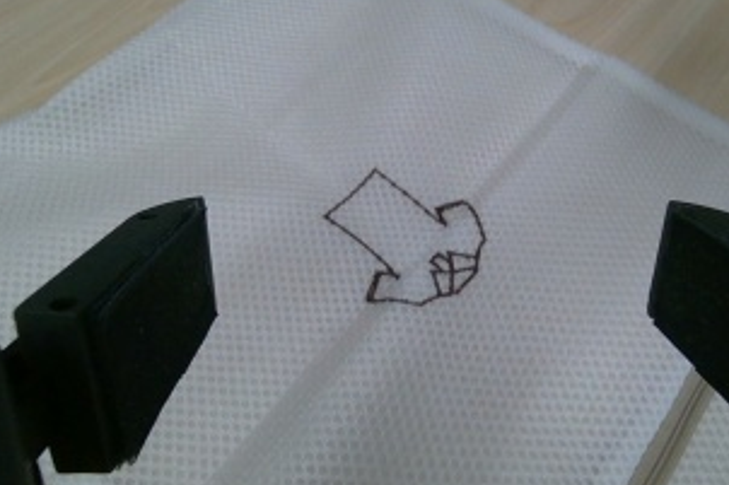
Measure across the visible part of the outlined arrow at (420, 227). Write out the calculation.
Real span ~ 5.0 cm
Edge pixels: (371, 254), (469, 202)
Span in pixels = sqrt((469 - 371)**2 + (254 - 202)**2) = 111 px
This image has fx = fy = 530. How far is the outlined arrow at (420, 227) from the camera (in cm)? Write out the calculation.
Distance = focal length * real span / span in pixels = 530 * 5.0 / 111 = 23.9 cm
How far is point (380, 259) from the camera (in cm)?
22.0
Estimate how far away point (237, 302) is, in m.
0.21
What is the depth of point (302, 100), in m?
0.26
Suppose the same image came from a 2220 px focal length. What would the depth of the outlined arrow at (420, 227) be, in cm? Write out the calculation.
Distance = focal length * real span / span in pixels = 2220 * 5.0 / 111 = 100.0 cm
